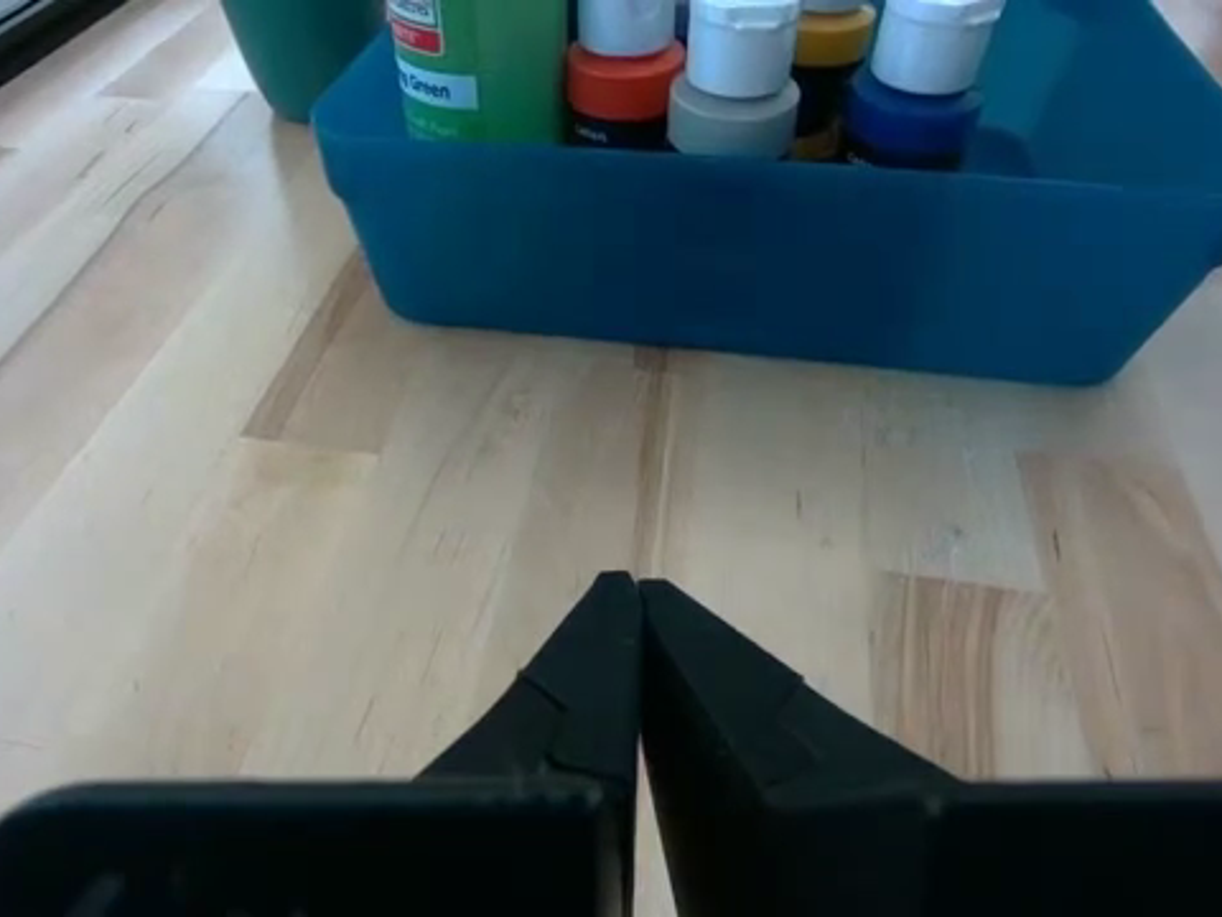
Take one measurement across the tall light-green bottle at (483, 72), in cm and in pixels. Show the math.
Physical size ≈ 4.6 cm
Opposite edges: (398, 72), (563, 72)
Size in the image = 563 − 398 = 165 px
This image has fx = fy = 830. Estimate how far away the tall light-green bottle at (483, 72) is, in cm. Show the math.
Distance from the camera = focal length × physical size / size in the image = 830 × 4.6 / 165 = 23.1 cm
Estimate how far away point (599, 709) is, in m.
0.069
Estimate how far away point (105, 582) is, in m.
0.209
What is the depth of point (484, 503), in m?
0.224
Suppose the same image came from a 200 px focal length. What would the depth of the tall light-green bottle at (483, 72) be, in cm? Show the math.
Distance from the camera = focal length × physical size / size in the image = 200 × 4.6 / 165 = 5.6 cm
